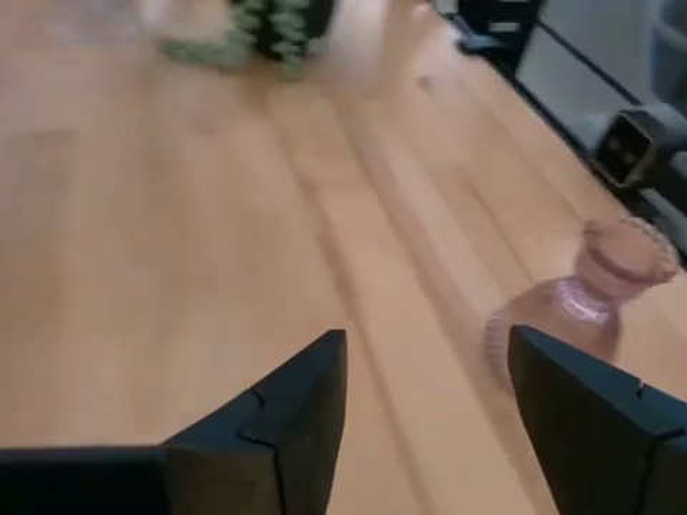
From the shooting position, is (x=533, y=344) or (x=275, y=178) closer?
(x=533, y=344)

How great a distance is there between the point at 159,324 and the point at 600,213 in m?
0.298

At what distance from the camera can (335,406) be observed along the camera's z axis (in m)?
0.090

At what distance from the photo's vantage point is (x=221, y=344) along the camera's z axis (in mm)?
236

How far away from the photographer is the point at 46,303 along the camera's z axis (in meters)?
0.245

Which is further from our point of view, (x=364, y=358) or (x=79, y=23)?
(x=79, y=23)

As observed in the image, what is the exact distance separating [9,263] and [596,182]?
0.389 meters

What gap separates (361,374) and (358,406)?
17 millimetres

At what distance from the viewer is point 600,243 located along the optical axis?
0.600 feet

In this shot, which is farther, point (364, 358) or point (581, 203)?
point (581, 203)

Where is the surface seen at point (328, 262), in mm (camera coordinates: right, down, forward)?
(-8, 3, 276)

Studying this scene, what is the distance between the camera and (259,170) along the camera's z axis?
12.80 inches

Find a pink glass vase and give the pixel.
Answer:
(586, 292)

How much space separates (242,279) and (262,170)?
95 mm

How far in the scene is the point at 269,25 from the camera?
382 mm

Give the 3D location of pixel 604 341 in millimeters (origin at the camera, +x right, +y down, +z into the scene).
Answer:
(121, 39, 203)

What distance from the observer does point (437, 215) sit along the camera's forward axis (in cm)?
30.9

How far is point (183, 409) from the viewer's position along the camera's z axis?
213mm
